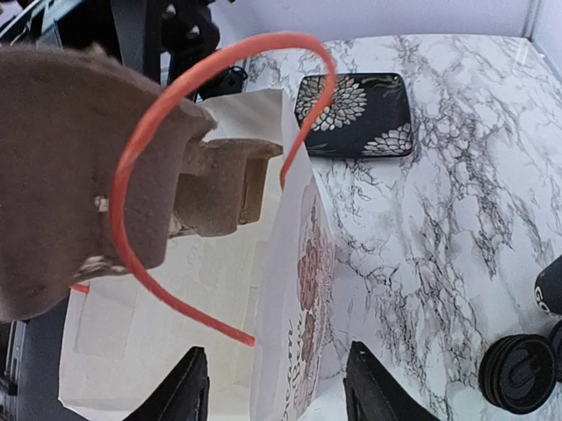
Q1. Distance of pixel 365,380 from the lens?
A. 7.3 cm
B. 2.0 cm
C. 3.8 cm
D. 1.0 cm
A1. A.

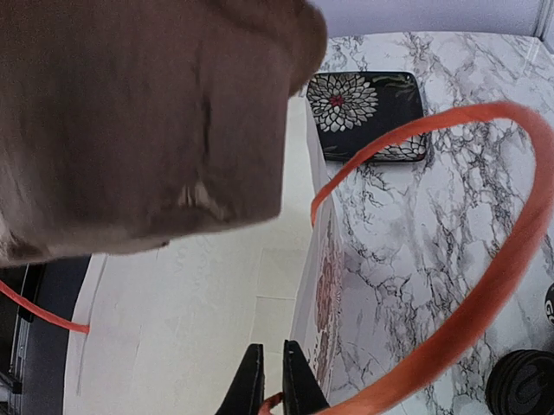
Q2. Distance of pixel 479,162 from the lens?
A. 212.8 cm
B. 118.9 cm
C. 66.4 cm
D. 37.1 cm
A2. D.

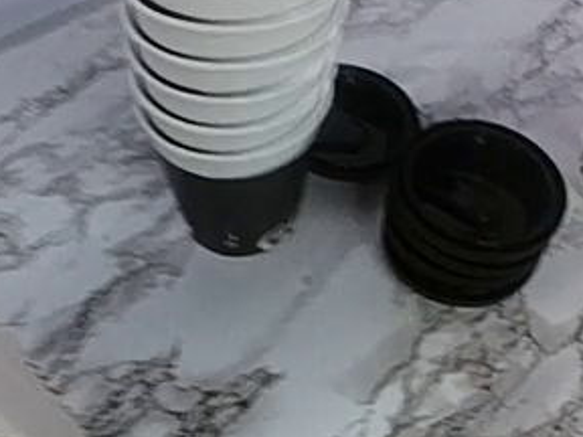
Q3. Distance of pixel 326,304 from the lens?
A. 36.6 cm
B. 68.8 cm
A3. A.

